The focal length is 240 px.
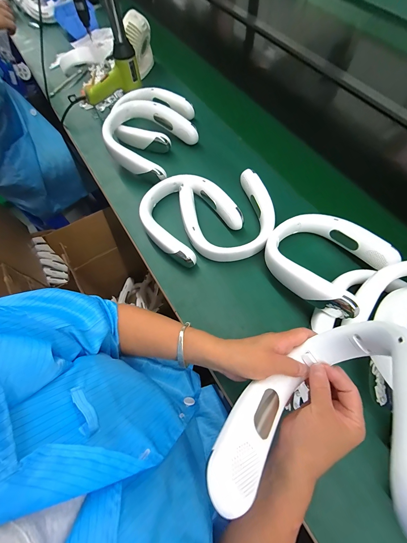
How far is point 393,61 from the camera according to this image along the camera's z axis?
1197mm

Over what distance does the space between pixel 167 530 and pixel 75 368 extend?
0.545 feet

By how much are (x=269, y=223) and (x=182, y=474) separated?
1.423 feet

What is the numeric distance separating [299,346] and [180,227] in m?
0.34

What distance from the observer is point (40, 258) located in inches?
41.12

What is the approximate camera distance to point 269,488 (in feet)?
0.91

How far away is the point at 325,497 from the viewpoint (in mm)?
387

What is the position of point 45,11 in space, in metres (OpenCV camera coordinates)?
(-0.546, -0.901, 0.841)

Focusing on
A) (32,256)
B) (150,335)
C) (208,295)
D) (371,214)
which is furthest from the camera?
(32,256)

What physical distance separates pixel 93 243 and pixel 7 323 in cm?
77.0

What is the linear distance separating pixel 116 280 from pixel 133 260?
0.17 meters

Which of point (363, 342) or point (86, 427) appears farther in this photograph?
point (363, 342)

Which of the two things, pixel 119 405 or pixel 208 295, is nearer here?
pixel 119 405

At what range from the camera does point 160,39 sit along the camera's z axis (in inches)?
32.30

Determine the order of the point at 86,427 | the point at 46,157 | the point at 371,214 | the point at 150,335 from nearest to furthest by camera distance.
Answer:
the point at 86,427 → the point at 150,335 → the point at 371,214 → the point at 46,157

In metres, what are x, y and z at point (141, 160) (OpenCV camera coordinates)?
(-0.144, -0.257, 0.563)

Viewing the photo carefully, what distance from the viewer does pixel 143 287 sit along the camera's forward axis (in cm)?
119.4

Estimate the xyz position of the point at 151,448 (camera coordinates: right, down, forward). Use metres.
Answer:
(-0.051, 0.174, 0.239)

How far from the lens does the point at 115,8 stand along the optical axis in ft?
1.77

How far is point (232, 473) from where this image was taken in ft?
0.72

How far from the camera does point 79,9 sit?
641mm

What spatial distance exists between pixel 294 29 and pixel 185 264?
1852mm
